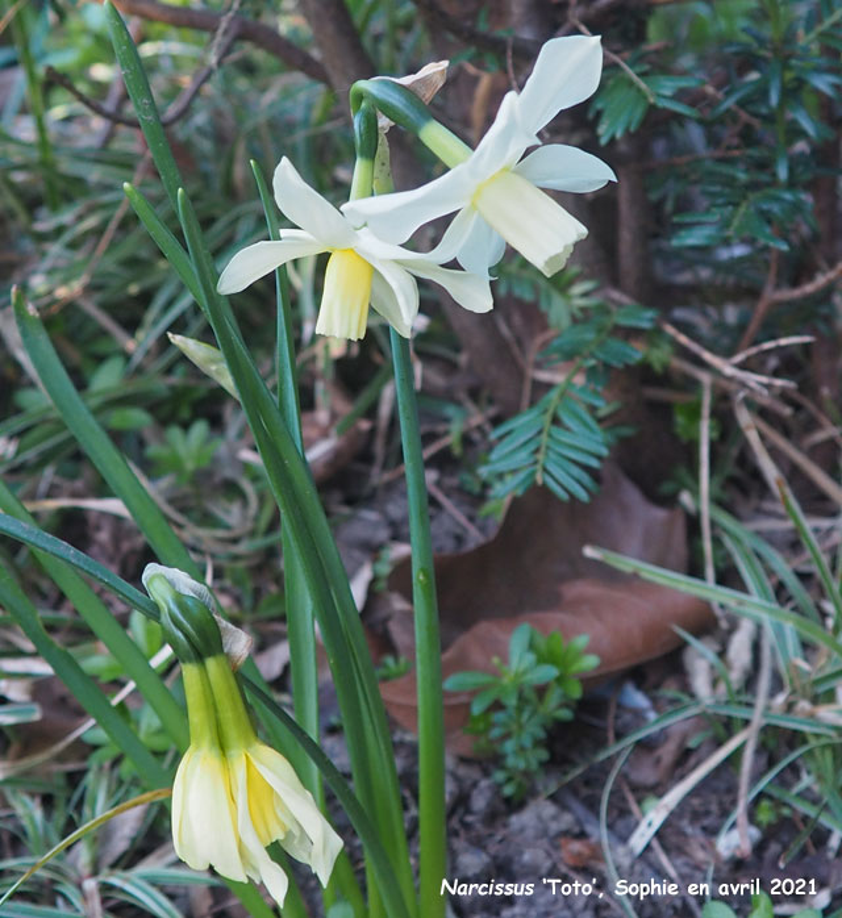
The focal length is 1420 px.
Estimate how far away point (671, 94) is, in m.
0.46
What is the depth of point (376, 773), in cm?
40.7
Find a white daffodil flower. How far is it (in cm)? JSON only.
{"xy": [349, 265], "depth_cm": 33.1}
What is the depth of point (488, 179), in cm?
32.1
